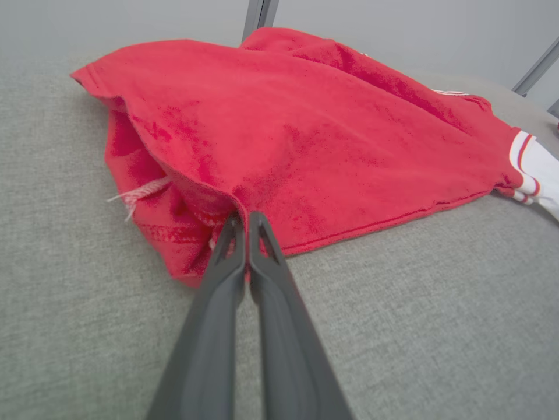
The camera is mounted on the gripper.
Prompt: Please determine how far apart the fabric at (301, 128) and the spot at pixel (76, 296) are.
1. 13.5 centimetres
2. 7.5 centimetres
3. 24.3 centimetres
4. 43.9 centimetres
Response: 1

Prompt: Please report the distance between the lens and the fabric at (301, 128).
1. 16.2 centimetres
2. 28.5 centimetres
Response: 1

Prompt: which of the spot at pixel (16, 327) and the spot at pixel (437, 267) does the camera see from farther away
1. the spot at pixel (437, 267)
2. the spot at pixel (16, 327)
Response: 1

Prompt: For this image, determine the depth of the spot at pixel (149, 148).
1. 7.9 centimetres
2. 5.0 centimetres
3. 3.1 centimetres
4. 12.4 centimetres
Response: 4

